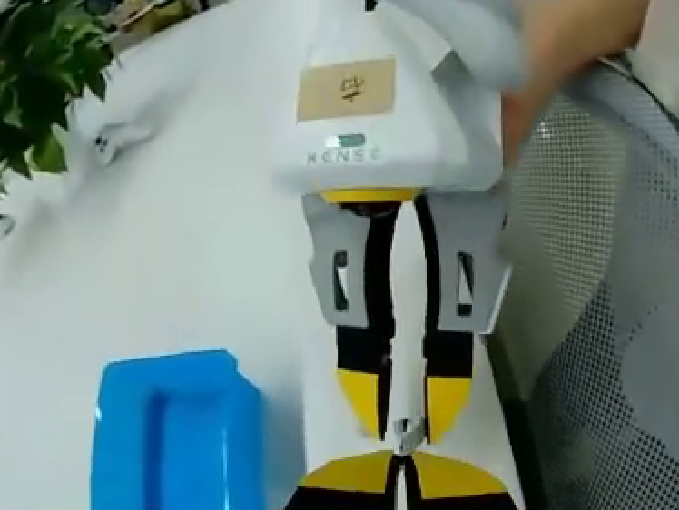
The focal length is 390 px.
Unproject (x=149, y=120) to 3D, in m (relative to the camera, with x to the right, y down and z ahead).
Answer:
(-0.364, -0.247, 0.626)

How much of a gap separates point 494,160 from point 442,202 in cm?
4.0

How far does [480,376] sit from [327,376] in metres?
0.102

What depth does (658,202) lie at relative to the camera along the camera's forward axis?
144 mm

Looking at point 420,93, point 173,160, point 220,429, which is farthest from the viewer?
point 173,160

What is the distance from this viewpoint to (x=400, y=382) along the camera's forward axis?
0.237 meters

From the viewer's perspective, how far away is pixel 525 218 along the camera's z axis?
9.53 inches

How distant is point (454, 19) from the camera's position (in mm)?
70

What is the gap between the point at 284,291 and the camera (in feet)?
1.008

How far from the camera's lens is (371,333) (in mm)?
167

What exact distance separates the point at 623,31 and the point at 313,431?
1.026 ft

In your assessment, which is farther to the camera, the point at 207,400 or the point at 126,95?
the point at 126,95

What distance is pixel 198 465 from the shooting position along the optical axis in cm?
23.1

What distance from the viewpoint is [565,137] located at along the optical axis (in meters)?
0.207

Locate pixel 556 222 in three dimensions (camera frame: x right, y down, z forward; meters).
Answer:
(0.138, -0.022, 0.218)

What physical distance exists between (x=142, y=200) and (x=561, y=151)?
473mm

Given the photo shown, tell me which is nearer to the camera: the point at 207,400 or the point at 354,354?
the point at 354,354

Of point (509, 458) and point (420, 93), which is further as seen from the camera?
point (509, 458)

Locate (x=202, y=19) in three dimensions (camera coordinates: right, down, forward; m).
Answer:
(-0.546, -0.862, 1.167)

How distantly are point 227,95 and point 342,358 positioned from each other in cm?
55.0

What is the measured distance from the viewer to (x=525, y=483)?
0.193m

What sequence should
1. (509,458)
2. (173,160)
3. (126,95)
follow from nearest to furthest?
(509,458) < (173,160) < (126,95)

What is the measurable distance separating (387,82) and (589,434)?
21.2cm
